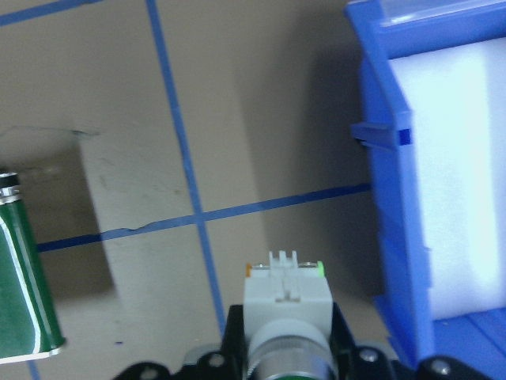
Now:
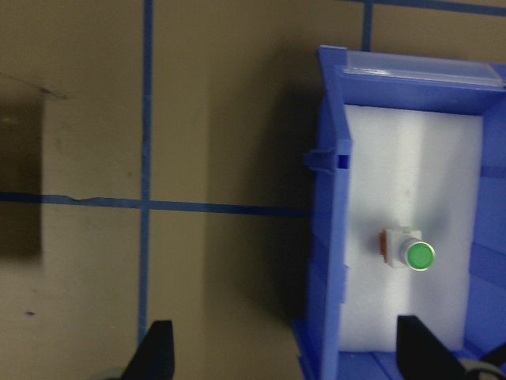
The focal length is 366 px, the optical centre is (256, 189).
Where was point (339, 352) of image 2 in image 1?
[433, 322]
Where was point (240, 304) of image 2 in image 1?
hidden
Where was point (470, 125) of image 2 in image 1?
out of view
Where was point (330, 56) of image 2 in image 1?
[362, 12]
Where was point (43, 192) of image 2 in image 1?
[101, 230]
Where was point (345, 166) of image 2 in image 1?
[408, 141]
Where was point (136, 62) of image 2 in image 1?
[152, 76]
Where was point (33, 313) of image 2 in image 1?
[122, 342]
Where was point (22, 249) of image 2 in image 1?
[97, 287]
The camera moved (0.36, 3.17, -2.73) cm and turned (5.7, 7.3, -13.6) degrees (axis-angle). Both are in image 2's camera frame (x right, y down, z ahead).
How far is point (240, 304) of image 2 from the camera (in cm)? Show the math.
In image 1: hidden, so can't triangulate
Estimated depth ≈ 42.1 cm
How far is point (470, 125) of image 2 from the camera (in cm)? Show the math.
In image 1: out of view, so can't triangulate
Estimated depth ≈ 41.1 cm
